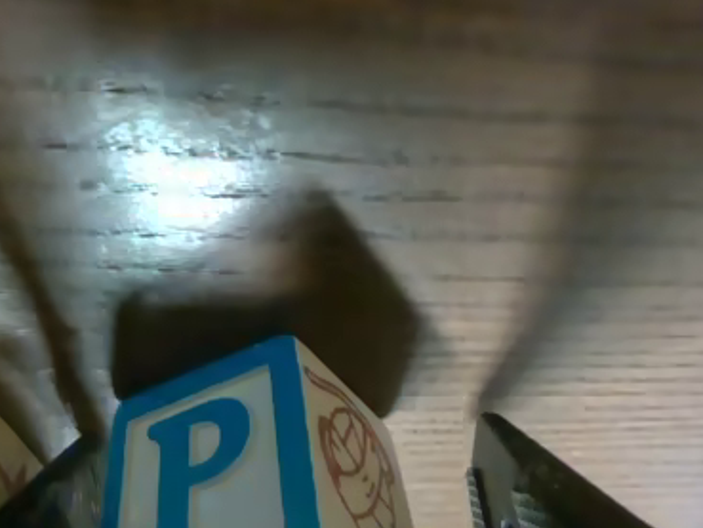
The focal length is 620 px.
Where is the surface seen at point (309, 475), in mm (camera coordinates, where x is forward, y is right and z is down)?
(65, -5, 22)

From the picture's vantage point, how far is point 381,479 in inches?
3.16

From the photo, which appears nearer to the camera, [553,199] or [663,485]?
[553,199]

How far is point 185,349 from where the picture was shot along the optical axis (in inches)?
3.11

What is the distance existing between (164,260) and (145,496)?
0.094 ft

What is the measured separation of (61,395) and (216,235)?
0.123 ft

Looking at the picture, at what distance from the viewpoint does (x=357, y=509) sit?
0.230 feet

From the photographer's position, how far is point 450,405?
99 millimetres

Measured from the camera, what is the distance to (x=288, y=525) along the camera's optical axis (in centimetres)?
6.3

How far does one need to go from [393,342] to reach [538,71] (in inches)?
1.59

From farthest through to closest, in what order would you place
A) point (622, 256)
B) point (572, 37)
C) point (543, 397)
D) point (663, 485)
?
point (663, 485) → point (543, 397) → point (622, 256) → point (572, 37)

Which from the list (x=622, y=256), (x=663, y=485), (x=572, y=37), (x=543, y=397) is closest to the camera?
(x=572, y=37)

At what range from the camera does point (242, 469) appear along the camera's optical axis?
0.223ft

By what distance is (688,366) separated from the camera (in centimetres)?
10.1

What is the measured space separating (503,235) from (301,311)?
2.5cm

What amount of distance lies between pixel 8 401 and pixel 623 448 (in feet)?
0.345

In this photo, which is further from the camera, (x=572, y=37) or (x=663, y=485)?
(x=663, y=485)

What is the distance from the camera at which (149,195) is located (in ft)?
0.197

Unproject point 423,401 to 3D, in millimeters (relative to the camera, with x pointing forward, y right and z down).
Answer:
(97, 11, 21)

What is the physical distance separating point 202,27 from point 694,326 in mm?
79

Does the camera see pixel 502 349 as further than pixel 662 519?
No

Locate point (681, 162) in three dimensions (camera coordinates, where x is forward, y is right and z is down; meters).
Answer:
(0.069, 0.034, -0.011)

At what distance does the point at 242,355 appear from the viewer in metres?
0.079
